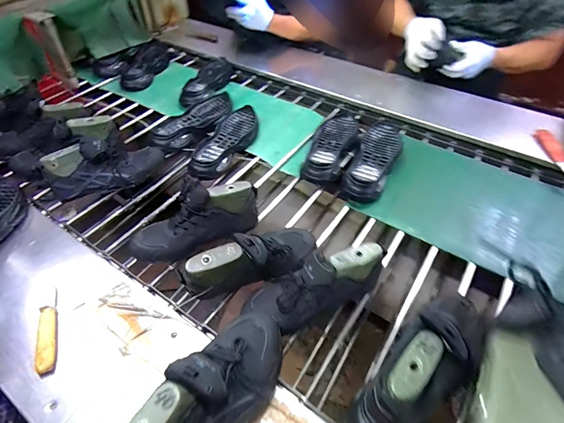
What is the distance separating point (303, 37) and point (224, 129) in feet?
2.360

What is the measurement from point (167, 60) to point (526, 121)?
1348mm

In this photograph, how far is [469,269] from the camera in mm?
713

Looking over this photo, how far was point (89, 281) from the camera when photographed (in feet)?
2.066

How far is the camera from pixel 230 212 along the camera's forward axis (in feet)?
2.289

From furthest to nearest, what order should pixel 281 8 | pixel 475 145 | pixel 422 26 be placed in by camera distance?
pixel 281 8 → pixel 422 26 → pixel 475 145

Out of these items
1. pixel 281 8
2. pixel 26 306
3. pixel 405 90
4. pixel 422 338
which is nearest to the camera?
pixel 422 338

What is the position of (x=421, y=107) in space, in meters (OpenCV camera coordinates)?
(0.501, -0.375, 1.229)

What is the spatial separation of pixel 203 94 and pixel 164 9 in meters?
0.746

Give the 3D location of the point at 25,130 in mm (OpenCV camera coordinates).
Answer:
(-715, -226, 905)

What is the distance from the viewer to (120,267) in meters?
0.685

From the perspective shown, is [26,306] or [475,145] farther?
[475,145]

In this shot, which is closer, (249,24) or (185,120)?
(185,120)

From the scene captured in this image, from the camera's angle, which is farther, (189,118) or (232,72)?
(232,72)

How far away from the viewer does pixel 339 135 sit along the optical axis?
100.0cm

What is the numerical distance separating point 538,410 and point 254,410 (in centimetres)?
34.0

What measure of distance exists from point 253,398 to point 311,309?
0.180 m

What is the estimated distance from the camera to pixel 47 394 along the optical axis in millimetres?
496

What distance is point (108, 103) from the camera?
119.6cm

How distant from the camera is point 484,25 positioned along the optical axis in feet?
4.391

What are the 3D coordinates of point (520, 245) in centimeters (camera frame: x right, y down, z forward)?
(51.9, 7.5, 75.4)

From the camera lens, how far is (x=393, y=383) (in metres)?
0.428

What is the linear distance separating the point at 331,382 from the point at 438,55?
1.093 m
